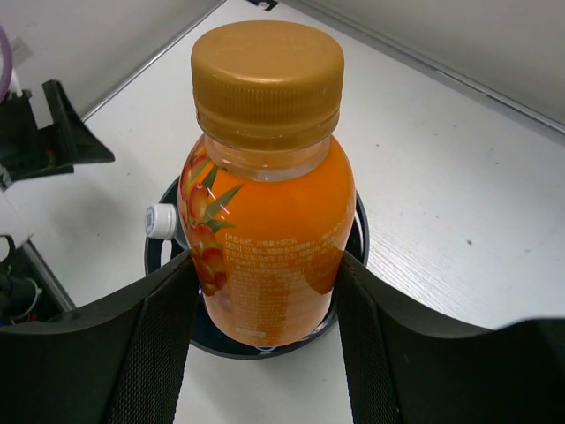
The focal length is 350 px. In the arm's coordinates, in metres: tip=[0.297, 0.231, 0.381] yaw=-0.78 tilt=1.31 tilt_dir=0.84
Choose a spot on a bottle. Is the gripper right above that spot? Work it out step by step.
Bottle: pixel (267, 187)
Going straight down, the gripper lands at: (268, 255)
Gap right in the picture ≈ 0.013 m
Gap up in the picture ≈ 0.001 m
Picture right, in the arm's axes = (cos(yaw), sin(yaw)) = (cos(-0.78), sin(-0.78)) = (0.711, -0.703)
Picture up, in the arm's axes = (-sin(yaw), cos(yaw)) = (0.703, 0.711)
Move = gap right * picture right + gap up * picture up = 0.013 * (0.711, -0.703) + 0.001 * (0.703, 0.711) = (0.010, -0.008) m
Goal = tip + move = (0.297, 0.231) + (0.010, -0.008) = (0.307, 0.223) m
Distance to move = sqrt(0.010^2 + (-0.008)^2) = 0.013 m
Lined up (within 0.02 m)? 0.013 < 0.02, so yes
